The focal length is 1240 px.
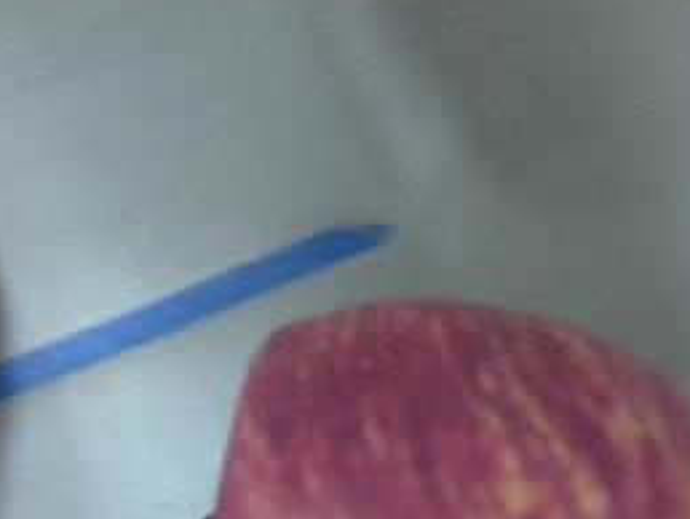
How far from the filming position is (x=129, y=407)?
1.101 ft

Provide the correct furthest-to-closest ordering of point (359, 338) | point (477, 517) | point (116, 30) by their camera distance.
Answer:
point (116, 30) > point (359, 338) > point (477, 517)

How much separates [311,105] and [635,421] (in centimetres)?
20.3

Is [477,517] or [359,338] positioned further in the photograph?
[359,338]

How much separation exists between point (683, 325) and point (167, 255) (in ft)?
0.46

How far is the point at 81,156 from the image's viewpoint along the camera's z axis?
1.052 feet

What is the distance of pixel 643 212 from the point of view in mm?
325

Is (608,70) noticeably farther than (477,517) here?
Yes

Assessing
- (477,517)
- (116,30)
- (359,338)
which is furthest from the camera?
(116,30)

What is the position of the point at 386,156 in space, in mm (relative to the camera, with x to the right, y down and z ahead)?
(11, -27, 321)

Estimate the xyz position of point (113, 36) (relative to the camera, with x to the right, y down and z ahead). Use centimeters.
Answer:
(-5.9, -5.7, 31.4)

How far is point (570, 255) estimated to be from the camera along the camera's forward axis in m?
0.33

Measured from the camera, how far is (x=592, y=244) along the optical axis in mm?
327

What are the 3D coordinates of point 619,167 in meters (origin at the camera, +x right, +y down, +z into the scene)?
(0.072, -0.024, 0.323)

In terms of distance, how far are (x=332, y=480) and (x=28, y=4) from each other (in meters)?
0.22

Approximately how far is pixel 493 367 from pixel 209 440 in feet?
0.71

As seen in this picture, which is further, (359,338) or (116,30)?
(116,30)

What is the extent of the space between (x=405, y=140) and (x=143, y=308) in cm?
8.2

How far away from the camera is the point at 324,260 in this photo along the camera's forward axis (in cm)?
32.7

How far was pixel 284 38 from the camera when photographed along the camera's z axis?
1.032 feet

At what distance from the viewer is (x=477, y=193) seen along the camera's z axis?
32.4 cm

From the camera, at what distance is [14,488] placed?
340 mm

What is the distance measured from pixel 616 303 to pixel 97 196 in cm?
14.0
